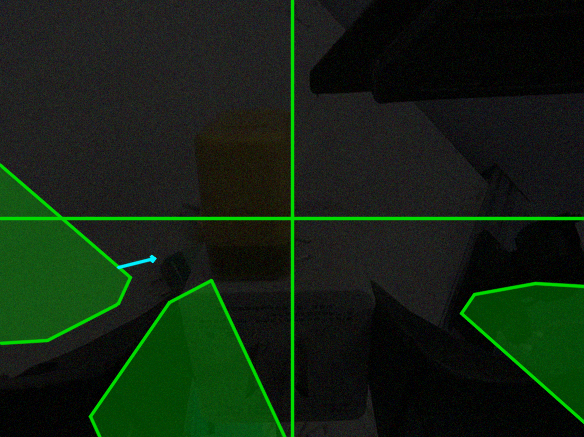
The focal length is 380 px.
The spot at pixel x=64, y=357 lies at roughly 3 inches from the camera.
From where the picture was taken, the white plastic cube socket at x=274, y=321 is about 4 inches away.
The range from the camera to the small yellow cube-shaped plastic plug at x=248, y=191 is 4 inches.
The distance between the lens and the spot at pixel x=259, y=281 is 4 inches.
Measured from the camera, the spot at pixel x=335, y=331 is 4 inches away.
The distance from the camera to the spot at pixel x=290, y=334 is 4 inches.
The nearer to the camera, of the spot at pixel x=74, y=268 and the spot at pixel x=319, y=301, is the spot at pixel x=319, y=301.
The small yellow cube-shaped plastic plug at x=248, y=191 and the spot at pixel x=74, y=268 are 10 inches apart.
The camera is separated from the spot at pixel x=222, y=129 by 4 inches.
